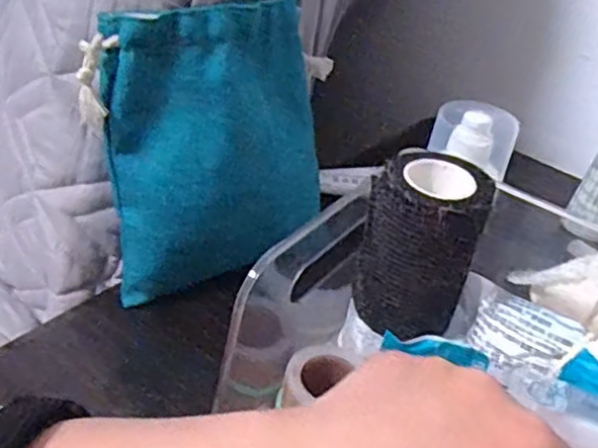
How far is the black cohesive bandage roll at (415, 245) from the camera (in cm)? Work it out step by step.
Edges: (448, 154), (401, 340)
Actual span ≈ 8.5 cm
Span in pixels = √((448 - 401)² + (340 - 154)²) = 192 px
Focal length ≈ 660 px
Distance = focal length · actual span / span in pixels = 660 · 8.5 / 192 = 29.2 cm
